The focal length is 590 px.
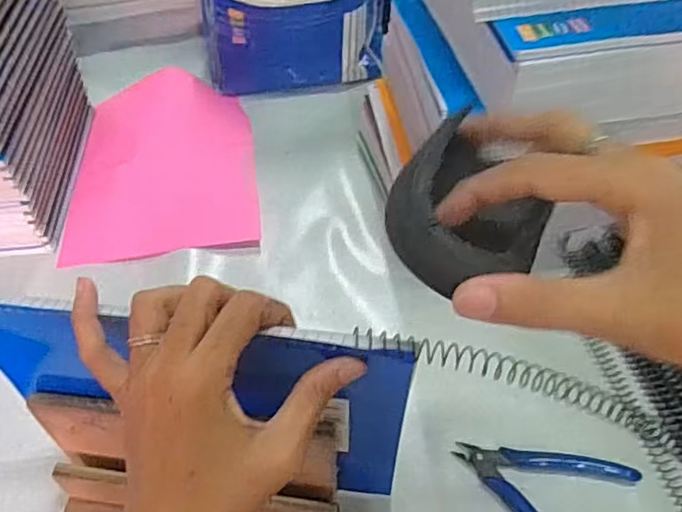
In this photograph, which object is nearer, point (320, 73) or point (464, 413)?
point (464, 413)

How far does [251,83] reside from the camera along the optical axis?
2.398ft

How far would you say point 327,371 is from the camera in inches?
10.97

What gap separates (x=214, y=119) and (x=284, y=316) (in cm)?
44.8

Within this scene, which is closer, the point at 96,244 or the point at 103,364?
the point at 103,364

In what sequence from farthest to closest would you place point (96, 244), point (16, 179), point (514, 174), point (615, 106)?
point (96, 244) → point (16, 179) → point (615, 106) → point (514, 174)

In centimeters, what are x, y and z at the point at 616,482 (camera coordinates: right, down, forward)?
(19.3, 16.1, 43.3)

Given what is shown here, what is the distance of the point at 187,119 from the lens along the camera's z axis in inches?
26.58

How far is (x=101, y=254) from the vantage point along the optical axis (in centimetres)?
58.3

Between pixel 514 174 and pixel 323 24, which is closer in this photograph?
pixel 514 174

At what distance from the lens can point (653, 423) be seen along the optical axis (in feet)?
1.52

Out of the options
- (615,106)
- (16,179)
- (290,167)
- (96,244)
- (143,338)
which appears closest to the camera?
(143,338)

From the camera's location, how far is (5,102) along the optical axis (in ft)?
1.64

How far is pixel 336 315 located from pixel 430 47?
0.776 ft

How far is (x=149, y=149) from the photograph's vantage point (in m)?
0.66

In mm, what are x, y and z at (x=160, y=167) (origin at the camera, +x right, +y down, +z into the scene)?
(-203, -98, 643)

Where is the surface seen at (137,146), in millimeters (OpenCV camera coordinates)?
(-234, -124, 656)

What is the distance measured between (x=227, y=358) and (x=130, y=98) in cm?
53.8

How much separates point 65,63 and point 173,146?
14.7 cm

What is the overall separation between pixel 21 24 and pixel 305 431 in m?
0.48

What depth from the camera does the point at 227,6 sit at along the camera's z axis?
0.65m

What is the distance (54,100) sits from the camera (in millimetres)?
603

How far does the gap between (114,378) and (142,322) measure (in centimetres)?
3.4
